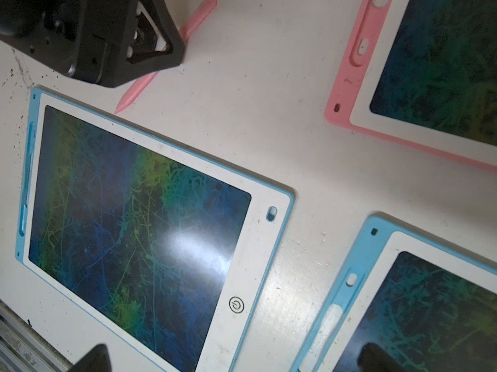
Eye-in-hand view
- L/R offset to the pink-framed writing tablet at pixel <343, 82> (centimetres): right 7.0
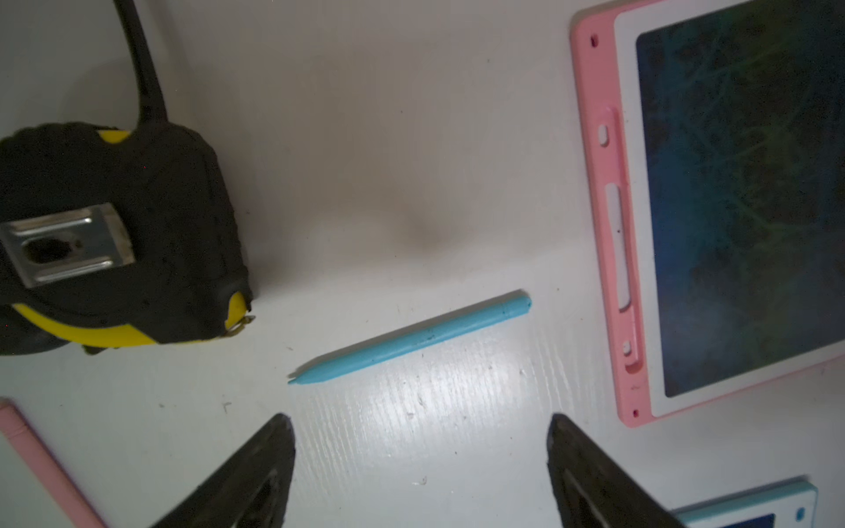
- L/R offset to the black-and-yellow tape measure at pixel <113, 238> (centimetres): left 9.8
